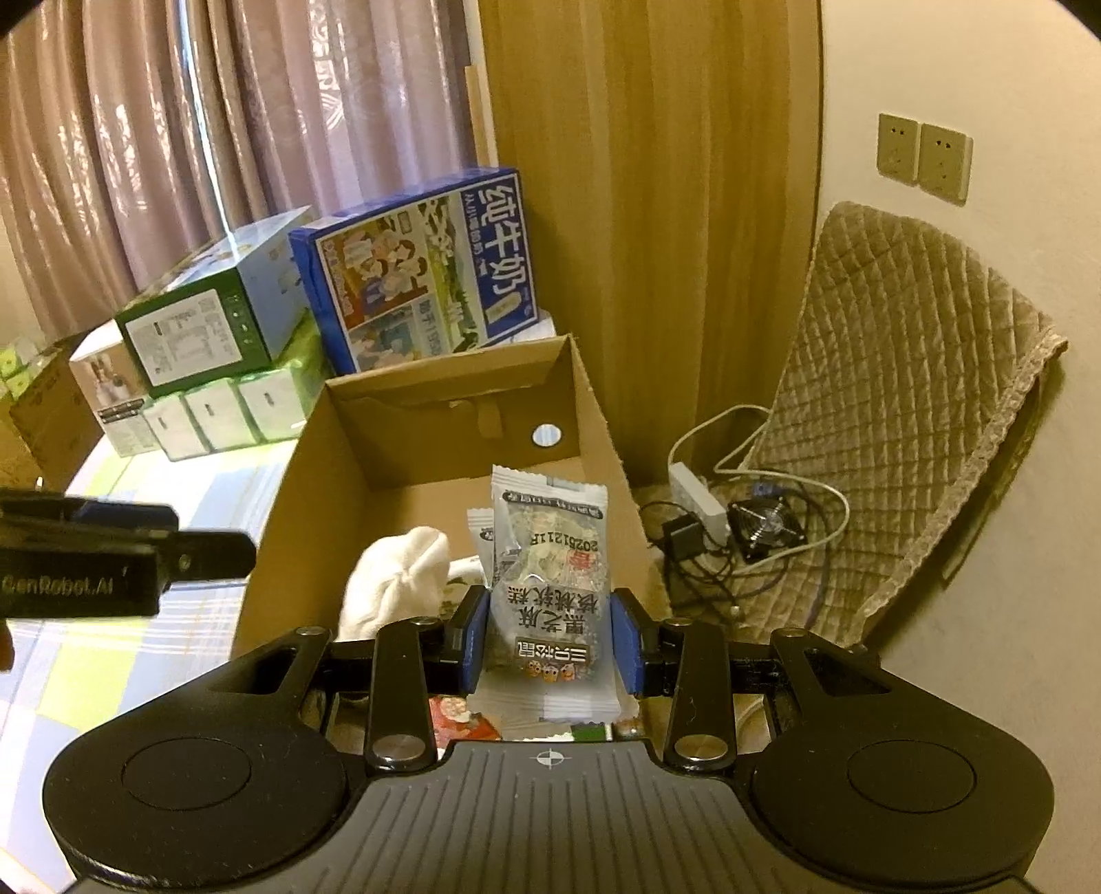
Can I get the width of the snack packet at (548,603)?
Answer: 0.03 m.
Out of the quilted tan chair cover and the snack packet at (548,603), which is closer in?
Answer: The snack packet.
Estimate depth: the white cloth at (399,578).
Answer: 0.29 m.
